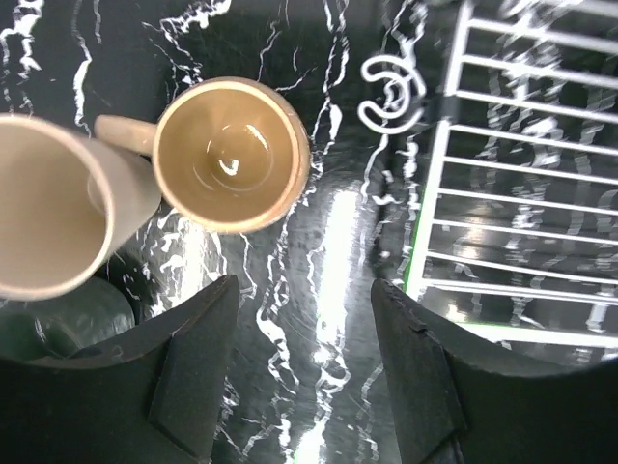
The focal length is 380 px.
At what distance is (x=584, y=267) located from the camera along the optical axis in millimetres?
353

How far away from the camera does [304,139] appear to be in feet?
0.786

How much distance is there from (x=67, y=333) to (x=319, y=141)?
226 mm

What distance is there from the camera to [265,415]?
356 mm

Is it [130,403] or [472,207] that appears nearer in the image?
[130,403]

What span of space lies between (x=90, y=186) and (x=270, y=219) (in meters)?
0.157

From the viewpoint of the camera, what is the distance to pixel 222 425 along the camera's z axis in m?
0.354

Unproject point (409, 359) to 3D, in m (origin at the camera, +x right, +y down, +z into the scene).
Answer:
(0.026, 0.032, 0.097)

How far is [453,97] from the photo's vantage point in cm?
24.1

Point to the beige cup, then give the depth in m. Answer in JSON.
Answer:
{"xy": [48, 208], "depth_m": 0.239}

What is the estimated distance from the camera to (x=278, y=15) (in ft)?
0.941

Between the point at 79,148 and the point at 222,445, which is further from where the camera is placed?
the point at 222,445

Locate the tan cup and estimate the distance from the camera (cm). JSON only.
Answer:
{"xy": [230, 155], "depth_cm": 29.6}

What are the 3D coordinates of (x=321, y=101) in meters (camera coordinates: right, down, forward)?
(0.009, -0.108, 0.302)

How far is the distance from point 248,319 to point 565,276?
29.9 cm

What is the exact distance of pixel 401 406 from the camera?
0.349ft

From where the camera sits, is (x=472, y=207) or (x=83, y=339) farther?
(x=472, y=207)

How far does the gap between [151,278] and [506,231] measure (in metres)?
0.316

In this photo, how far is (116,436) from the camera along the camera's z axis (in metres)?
0.061
